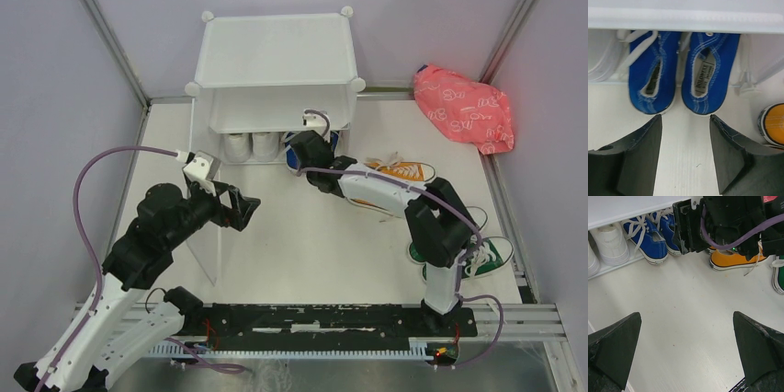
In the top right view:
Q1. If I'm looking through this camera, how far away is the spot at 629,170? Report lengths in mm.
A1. 64 millimetres

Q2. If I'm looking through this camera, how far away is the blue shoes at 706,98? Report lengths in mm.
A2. 195 millimetres

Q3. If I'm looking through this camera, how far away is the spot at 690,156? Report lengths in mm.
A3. 252 millimetres

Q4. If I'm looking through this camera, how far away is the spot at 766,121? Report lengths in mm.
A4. 227 millimetres

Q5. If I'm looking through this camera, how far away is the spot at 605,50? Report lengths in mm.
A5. 223 millimetres

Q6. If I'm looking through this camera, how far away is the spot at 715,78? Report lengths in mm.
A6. 207 millimetres

